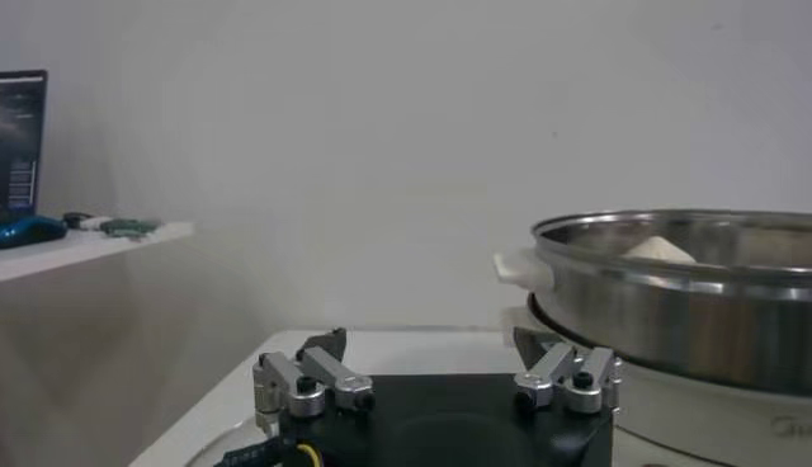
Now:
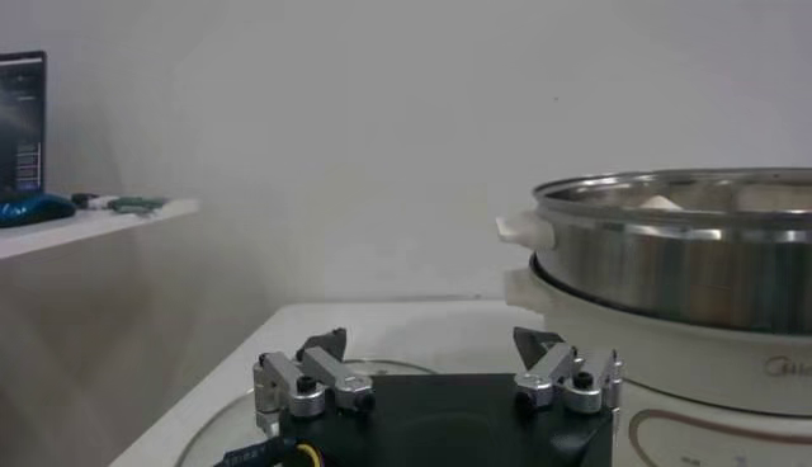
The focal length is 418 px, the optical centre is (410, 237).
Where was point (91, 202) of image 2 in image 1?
[84, 223]
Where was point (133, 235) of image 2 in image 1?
[124, 257]
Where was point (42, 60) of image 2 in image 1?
[43, 79]
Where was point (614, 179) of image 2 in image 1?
[613, 217]
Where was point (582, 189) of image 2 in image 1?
[581, 227]
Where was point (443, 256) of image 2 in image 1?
[439, 285]
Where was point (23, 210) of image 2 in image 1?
[12, 232]
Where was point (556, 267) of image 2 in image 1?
[555, 310]
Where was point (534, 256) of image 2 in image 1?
[533, 297]
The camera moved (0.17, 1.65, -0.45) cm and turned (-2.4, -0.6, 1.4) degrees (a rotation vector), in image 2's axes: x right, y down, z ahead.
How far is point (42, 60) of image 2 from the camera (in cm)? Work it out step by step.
Match in image 1: (43, 79)
Lens distortion: small
Without the rotation = (43, 79) rotated by (2.4, 0.6, -1.4) degrees = (41, 69)
Parallax in y = 69 - 60 = 9 px, too small to triangulate
Depth by eye: about 67.5 cm
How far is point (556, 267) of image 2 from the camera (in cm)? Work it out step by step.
Match in image 1: (555, 310)
Lens distortion: small
Without the rotation = (555, 310) rotated by (2.4, 0.6, -1.4) degrees = (561, 289)
Parallax in y = 289 - 267 = 22 px
Pixels from centre = 289 - 237 = 52 px
Depth = (focal length * move down - pixels from centre * move ahead) / parallax = (418 * 1.65 - 52 * (-0.45)) / 22 = (689.7 - (-23.4)) / 22 = 713.1 / 22 = 32.4 cm
